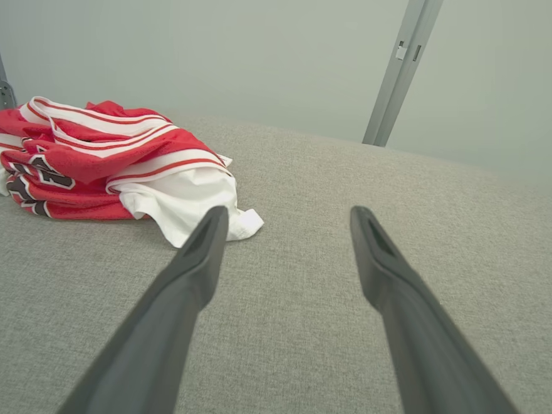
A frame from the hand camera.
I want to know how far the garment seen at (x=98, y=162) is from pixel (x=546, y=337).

Approx. 35.8 centimetres.

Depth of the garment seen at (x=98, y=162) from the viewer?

Approx. 21.6 centimetres.

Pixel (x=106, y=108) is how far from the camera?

Approx. 30.9 centimetres.

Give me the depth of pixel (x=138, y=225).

Approx. 24.5 centimetres.

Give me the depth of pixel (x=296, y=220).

Approx. 28.1 centimetres.

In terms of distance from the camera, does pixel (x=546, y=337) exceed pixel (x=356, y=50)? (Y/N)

N.

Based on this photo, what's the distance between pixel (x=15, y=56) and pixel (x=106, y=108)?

Approx. 62.2 centimetres.

